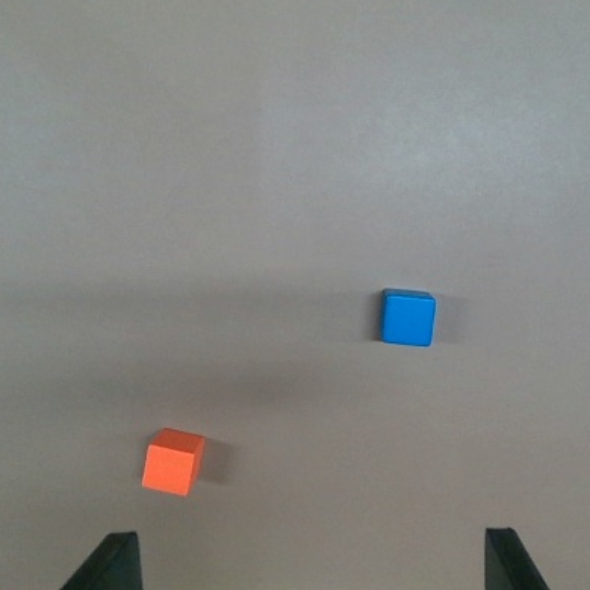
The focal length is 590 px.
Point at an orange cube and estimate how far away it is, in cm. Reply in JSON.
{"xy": [174, 456], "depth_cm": 61.8}
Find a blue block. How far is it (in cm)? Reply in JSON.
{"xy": [406, 312], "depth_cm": 58.5}
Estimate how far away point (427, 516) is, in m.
0.684
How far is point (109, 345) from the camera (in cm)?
64.1
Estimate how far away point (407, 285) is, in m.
0.630
